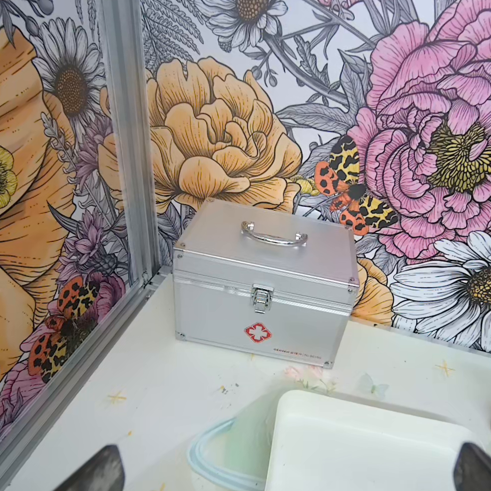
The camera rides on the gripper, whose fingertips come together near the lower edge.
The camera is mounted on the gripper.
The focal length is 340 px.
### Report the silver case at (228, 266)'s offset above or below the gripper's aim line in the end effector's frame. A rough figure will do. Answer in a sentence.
The up/down move of the end effector in its own frame that lines it up with the silver case at (228, 266) is 0.10 metres down.

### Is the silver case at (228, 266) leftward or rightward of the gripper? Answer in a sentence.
Relative to my fingers, the silver case at (228, 266) is on my left.

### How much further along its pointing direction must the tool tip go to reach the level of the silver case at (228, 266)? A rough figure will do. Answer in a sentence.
Along where the gripper points, the separation between its tips and the silver case at (228, 266) is 0.34 metres.

